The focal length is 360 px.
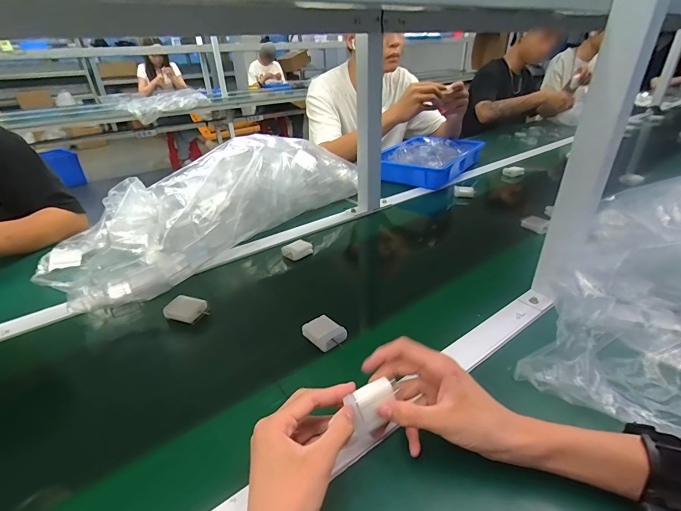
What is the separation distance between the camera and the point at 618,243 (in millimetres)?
573

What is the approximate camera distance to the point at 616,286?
1.700 ft

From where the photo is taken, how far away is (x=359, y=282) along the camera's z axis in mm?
951

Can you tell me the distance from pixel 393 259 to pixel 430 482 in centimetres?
105.7

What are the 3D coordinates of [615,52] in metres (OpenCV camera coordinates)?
(0.289, -0.213, 0.373)

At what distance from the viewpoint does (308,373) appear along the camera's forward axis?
17.65 inches

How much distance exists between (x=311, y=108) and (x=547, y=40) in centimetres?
104.4

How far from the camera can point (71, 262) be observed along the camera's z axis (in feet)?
2.245

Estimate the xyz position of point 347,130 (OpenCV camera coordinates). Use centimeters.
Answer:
(2.3, -41.5, 117.9)

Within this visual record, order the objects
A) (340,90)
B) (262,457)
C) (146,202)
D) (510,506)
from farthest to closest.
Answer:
(340,90)
(146,202)
(510,506)
(262,457)

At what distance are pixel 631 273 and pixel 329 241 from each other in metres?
0.596

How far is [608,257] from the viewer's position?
1.974 feet

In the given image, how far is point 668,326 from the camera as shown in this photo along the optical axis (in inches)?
18.01

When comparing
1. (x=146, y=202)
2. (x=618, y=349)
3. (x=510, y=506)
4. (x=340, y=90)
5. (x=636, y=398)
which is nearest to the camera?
(x=510, y=506)

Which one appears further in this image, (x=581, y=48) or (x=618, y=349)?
(x=581, y=48)

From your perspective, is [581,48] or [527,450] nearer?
[527,450]

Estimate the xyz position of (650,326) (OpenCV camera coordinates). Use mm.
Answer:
(400, 91, 459)

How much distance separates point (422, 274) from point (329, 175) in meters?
0.616

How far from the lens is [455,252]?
1.186 metres

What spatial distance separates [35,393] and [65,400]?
64 millimetres

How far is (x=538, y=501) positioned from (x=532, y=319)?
257 mm

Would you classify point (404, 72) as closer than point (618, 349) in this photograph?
No

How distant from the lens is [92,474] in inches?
33.49
